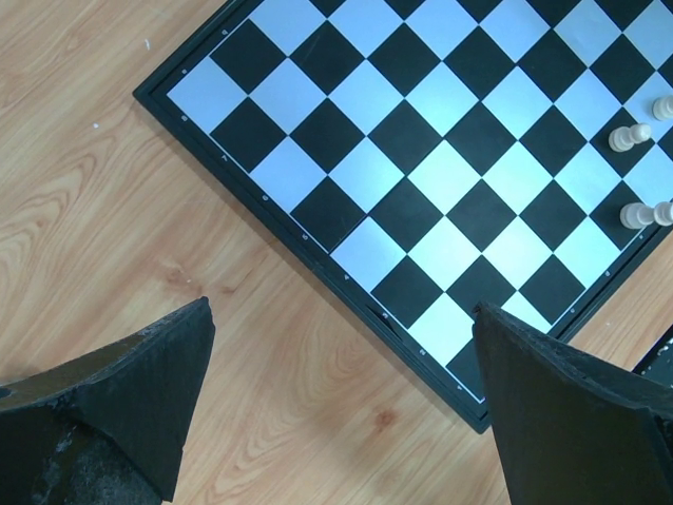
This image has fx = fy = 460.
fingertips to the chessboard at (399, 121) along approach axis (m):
0.175
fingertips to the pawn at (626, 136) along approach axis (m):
0.170
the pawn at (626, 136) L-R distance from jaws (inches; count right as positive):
7.3
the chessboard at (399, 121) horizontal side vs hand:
right
